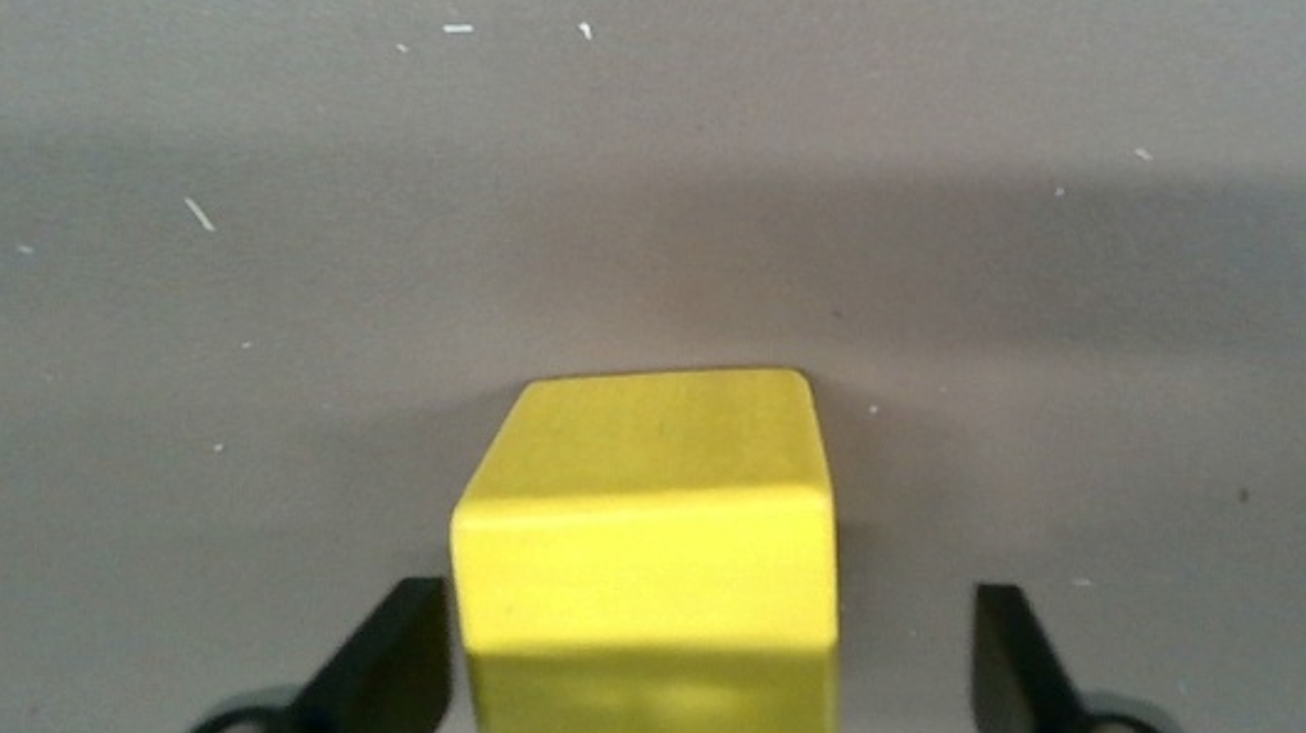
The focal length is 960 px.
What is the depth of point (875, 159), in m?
0.161
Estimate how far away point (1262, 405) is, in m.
0.174
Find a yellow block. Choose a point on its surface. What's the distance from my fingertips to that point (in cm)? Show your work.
Where the fingertips would meet: at (720, 613), depth: about 16.4 cm
Yellow block: at (643, 519), depth: about 12.2 cm
Ahead = object depth - fingertip depth = 12.2 - 16.4 = -4.2 cm
Right of the fingertips: about -0.7 cm
Down from the fingertips: about -2.7 cm
Total distance = sqrt(ahead^2 + right^2 + down^2) = sqrt((-4.2)^2 + (-0.7)^2 + (-2.7)^2) = 5.0 cm
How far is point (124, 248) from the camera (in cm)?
16.0
